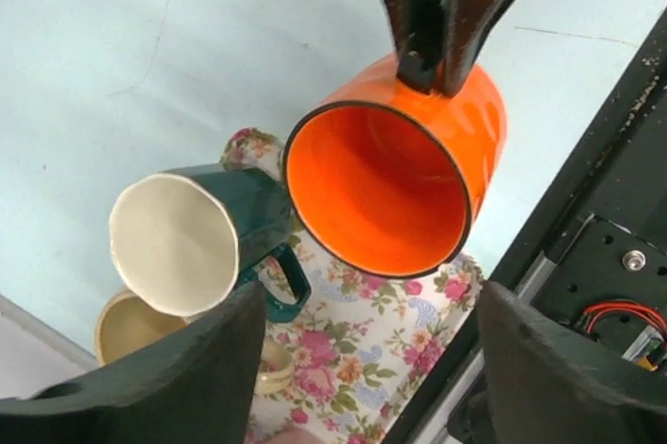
Query: Which direction, left or right, would the orange mug near (390, 163) need to go to end up on the other side of the dark green mug near (192, 229) as seen by the camera?
A) right
B) left
Result: B)
Query: If a vertical crop line were drawn between the dark green mug near (192, 229) and the orange mug near (390, 163), which side, right or left, should you keep to retain the orange mug near (390, 163)?
A) right
B) left
Result: A)
